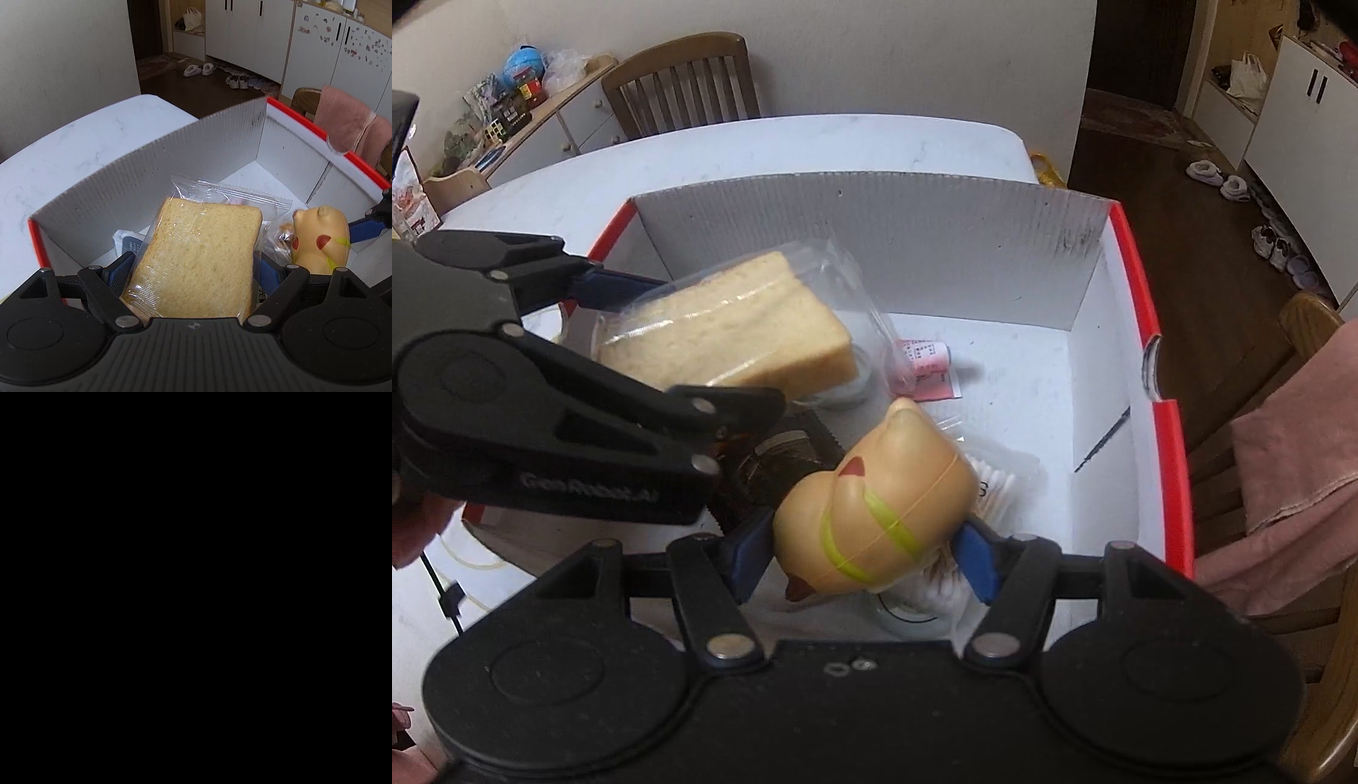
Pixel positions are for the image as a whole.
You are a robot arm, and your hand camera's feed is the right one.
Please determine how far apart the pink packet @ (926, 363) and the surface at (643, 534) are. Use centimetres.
19.1 centimetres

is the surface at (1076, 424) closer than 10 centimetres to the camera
nope

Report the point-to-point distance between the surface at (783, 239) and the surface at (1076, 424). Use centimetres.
20.3 centimetres

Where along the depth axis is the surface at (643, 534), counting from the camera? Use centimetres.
23.2 centimetres

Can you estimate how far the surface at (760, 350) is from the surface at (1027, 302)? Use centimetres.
17.5 centimetres

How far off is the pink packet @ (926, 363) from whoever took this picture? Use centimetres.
24.7 centimetres

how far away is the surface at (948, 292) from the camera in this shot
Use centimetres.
26.9 centimetres

